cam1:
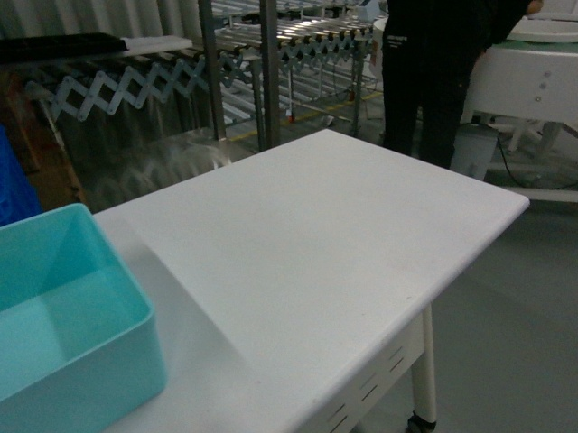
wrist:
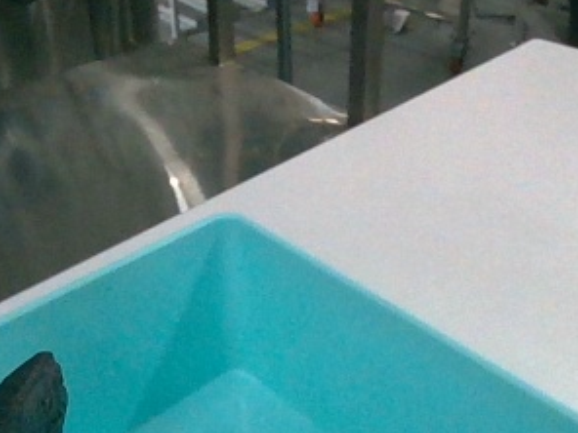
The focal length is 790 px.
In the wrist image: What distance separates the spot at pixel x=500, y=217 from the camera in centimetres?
Depth: 59.5 centimetres.
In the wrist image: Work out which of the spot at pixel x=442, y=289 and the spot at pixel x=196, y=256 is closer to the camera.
The spot at pixel x=196, y=256 is nearer.
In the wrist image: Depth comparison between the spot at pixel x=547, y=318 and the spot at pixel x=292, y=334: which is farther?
I think the spot at pixel x=547, y=318.
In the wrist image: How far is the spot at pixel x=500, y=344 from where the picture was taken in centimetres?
Depth: 47.1 centimetres.
